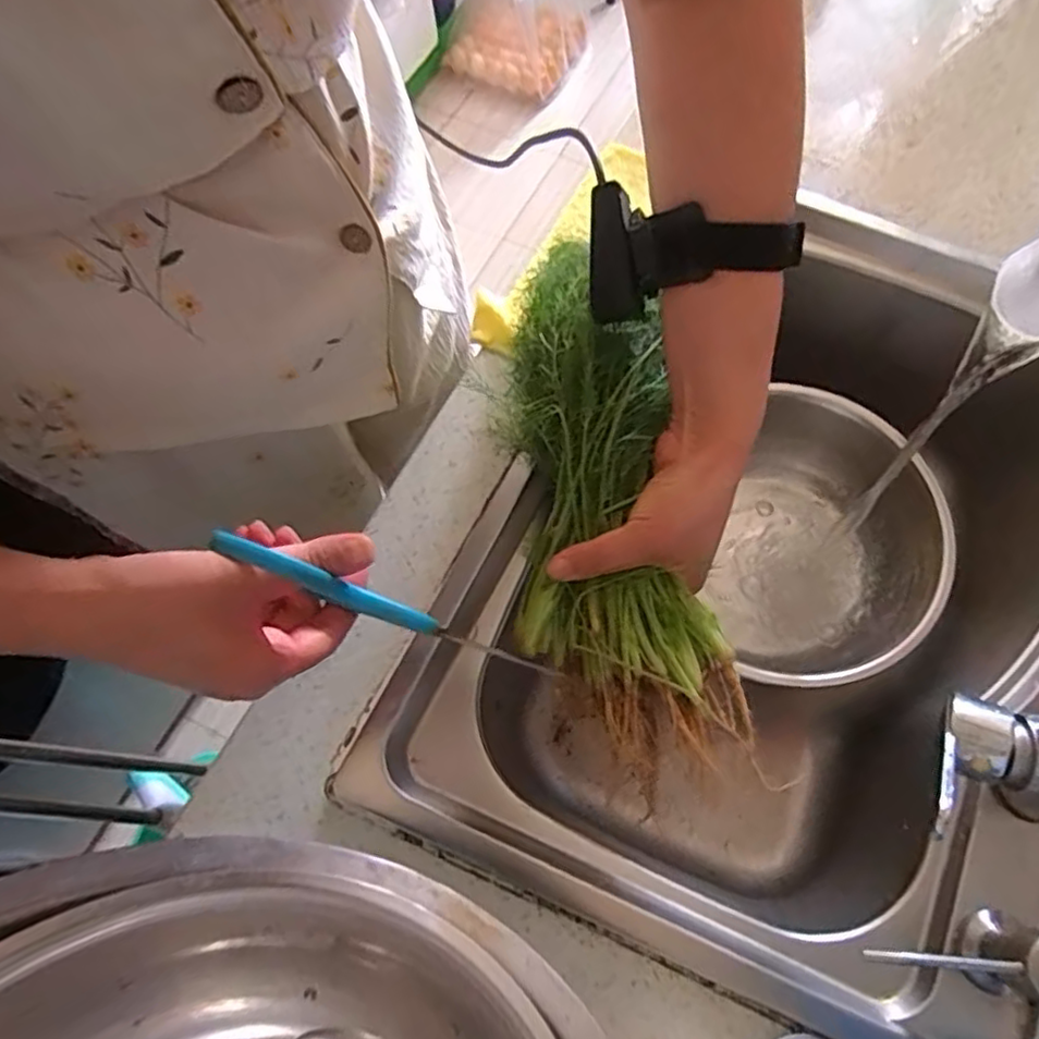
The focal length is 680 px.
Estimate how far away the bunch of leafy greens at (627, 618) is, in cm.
42.0
